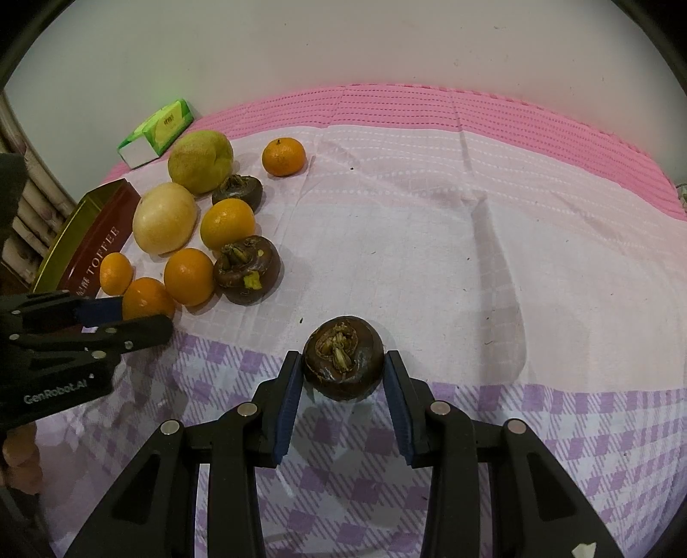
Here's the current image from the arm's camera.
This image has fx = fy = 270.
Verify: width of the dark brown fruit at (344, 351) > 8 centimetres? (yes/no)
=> No.
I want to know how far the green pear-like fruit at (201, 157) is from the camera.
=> 18.8 centimetres.
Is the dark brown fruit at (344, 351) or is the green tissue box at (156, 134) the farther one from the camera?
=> The green tissue box.
